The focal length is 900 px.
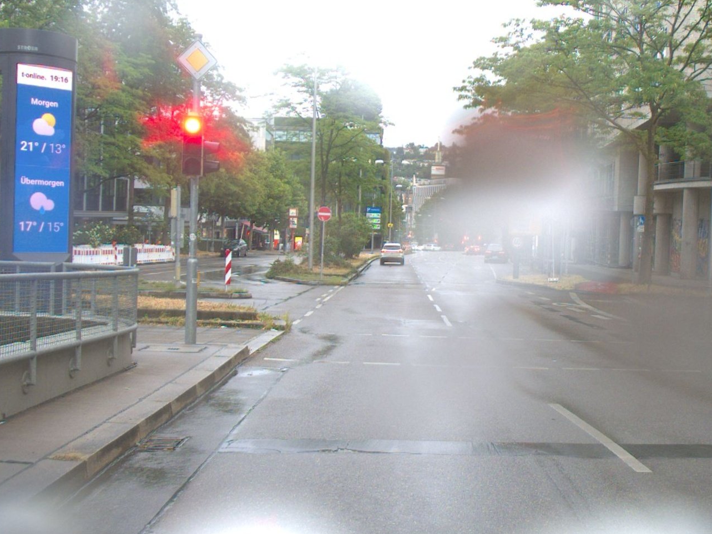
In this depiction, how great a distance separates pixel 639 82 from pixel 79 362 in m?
24.7

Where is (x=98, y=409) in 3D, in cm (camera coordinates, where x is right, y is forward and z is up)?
(-220, 789, -117)

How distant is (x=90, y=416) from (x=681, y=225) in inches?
1842

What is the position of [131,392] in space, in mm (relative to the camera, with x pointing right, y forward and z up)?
(-2139, 8745, -1142)

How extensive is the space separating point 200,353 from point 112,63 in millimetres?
45395

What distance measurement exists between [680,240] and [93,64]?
3510cm

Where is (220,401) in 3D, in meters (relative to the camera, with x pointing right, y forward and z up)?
(-1.38, 9.33, -1.31)

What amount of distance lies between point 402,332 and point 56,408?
32.3 ft

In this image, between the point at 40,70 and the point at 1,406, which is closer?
the point at 1,406

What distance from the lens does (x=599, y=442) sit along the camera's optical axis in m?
7.52

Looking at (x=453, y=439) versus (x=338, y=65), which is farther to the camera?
(x=338, y=65)

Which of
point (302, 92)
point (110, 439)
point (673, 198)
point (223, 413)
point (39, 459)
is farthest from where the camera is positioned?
point (673, 198)

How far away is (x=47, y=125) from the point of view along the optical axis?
55.3ft

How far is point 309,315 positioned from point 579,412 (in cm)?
1263

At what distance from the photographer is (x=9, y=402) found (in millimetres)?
7232

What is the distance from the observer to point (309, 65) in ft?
156

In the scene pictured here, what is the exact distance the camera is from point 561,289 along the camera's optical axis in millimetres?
36011

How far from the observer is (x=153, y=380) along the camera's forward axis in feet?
31.1

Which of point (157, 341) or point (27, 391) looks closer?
point (27, 391)

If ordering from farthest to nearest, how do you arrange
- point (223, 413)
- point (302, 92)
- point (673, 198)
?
point (673, 198) > point (302, 92) > point (223, 413)

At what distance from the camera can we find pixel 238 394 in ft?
32.1

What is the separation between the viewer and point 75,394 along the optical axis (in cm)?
855

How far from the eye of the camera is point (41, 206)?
17.0 m
